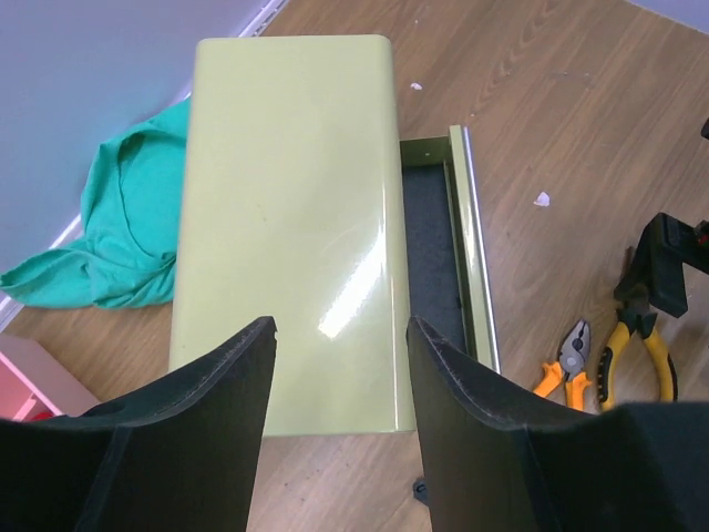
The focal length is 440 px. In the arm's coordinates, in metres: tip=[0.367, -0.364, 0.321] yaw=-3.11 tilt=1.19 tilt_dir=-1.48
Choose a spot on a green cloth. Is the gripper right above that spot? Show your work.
Green cloth: pixel (119, 265)
Where the gripper would land: (372, 360)
Offset right in the image: about -0.277 m
Offset up in the image: about 0.116 m
Image right, in the arm's axes = (cos(yaw), sin(yaw)) = (cos(-3.11), sin(-3.11)) = (-1.000, -0.032)
Image up, in the arm's axes = (-sin(yaw), cos(yaw)) = (0.032, -1.000)
Move = offset right * image right + offset up * image up = -0.277 * (-1.000, -0.032) + 0.116 * (0.032, -1.000) = (0.281, -0.107) m
Target = tip + move = (0.367, -0.364) + (0.281, -0.107) = (0.648, -0.471) m
Distance to move = sqrt(0.281^2 + (-0.107)^2) = 0.301 m
Lined up (within 0.02 m)? 0.301 >= 0.02, so no
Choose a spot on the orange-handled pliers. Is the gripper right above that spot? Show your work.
Orange-handled pliers: pixel (567, 370)
Where the gripper would land: (372, 360)
Offset right in the image: about 0.161 m
Offset up in the image: about 0.006 m, after correcting for the viewing angle (in raw pixels, the point is below the landing spot)
Image right, in the arm's axes = (cos(yaw), sin(yaw)) = (cos(-3.11), sin(-3.11)) = (-1.000, -0.032)
Image up, in the arm's axes = (-sin(yaw), cos(yaw)) = (0.032, -1.000)
Move = offset right * image right + offset up * image up = 0.161 * (-1.000, -0.032) + 0.006 * (0.032, -1.000) = (-0.161, -0.011) m
Target = tip + move = (0.367, -0.364) + (-0.161, -0.011) = (0.206, -0.375) m
Distance to move = sqrt((-0.161)^2 + (-0.011)^2) = 0.161 m
Lined up (within 0.02 m)? 0.161 >= 0.02, so no
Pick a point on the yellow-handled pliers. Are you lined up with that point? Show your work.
Yellow-handled pliers: pixel (636, 316)
Where the gripper would land: (372, 360)
Offset right in the image: about 0.230 m
Offset up in the image: about 0.054 m
Image right, in the arm's axes = (cos(yaw), sin(yaw)) = (cos(-3.11), sin(-3.11)) = (-1.000, -0.032)
Image up, in the arm's axes = (-sin(yaw), cos(yaw)) = (0.032, -1.000)
Move = offset right * image right + offset up * image up = 0.230 * (-1.000, -0.032) + 0.054 * (0.032, -1.000) = (-0.228, -0.061) m
Target = tip + move = (0.367, -0.364) + (-0.228, -0.061) = (0.139, -0.425) m
Distance to move = sqrt((-0.228)^2 + (-0.061)^2) = 0.236 m
Lined up (within 0.02 m)? 0.236 >= 0.02, so no
